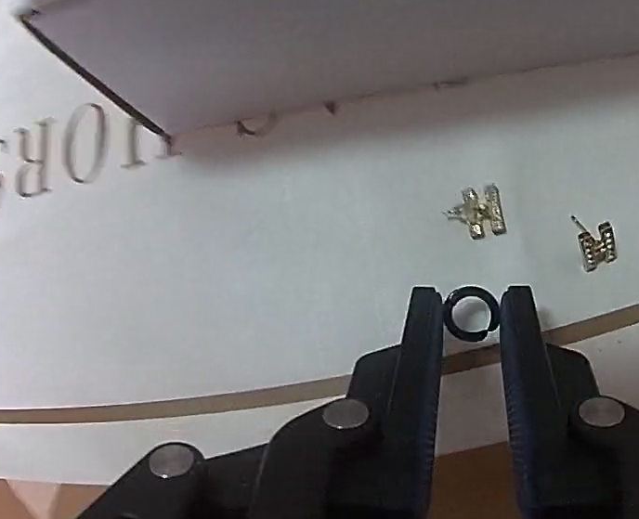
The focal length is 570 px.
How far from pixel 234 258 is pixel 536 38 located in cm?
10.2

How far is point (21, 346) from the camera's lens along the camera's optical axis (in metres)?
0.181

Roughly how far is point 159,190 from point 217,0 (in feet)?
0.253

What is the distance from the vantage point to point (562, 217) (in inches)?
5.46

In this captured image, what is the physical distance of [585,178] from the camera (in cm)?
13.8

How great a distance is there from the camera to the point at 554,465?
0.230 ft

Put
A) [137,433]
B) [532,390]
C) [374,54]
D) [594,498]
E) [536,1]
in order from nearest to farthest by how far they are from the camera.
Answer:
[594,498]
[532,390]
[536,1]
[374,54]
[137,433]

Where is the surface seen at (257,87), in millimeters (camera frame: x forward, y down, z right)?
(149, -45, -18)

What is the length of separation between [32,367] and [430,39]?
16.4 centimetres

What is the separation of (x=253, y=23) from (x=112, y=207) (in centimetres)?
8.6

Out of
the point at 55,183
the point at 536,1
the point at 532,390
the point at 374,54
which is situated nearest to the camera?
the point at 532,390

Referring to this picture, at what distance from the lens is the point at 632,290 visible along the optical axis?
131 mm

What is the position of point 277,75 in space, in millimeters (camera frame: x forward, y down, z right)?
(143, -47, -12)

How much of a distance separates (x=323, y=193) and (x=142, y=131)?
68 mm

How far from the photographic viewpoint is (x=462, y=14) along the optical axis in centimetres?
12.0

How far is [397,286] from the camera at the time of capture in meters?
0.148

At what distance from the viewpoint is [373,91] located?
156 millimetres

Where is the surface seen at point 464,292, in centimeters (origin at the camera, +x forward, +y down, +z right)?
(13.8, 0.9, 3.6)

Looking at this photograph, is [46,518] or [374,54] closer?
[374,54]

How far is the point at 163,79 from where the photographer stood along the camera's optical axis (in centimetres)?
14.1

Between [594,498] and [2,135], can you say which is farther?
[2,135]

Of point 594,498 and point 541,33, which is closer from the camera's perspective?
point 594,498

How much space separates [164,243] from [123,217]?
0.061ft
